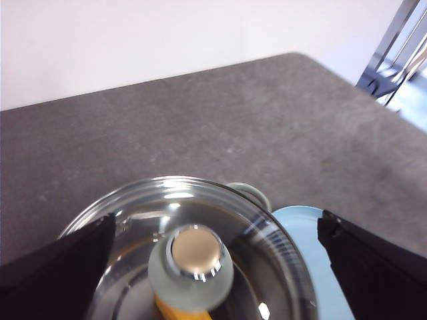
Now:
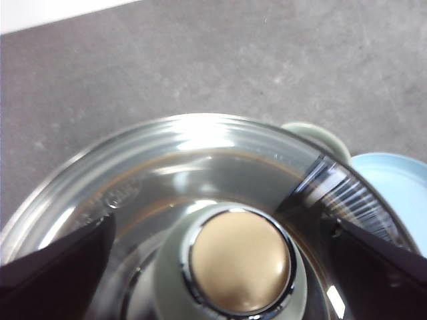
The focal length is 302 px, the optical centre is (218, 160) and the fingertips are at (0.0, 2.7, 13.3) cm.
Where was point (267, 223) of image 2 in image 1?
[211, 234]
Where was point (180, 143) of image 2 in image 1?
[158, 195]
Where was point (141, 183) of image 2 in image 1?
[131, 222]
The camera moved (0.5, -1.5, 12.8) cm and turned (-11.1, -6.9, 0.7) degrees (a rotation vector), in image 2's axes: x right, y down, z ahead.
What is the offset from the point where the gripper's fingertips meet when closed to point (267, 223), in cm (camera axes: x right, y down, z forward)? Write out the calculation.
Match in image 1: (211, 234)
Lens distortion: small
Corrected for the turn = (211, 234) rotated by (11.1, 6.9, -0.7) degrees = (248, 174)
Shift in y = 174 - 223 = -49 px
Pixels from centre = 174 - 160 = 14 px
Depth = (focal length * move down - pixels from centre * move ahead) / shift = (302 * (-1.5) - 14 * 12.8) / (-49) = (-453 - 179.2) / (-49) = -632.2 / (-49) = 12.9 cm
Right of the camera = (x - centre x) * depth / focal length = (267 - 218) * 12.9 / 302 = 2.1 cm
Down from the camera = (y - centre y) * depth / focal length = (223 - 160) * 12.9 / 302 = 2.7 cm
From the fingertips = (right, down, depth) - fingertips = (2.1, 2.7, 12.9) - (0.0, 2.7, 13.3) = (2.1, 0.0, -0.4) cm
Between the fingers? maybe
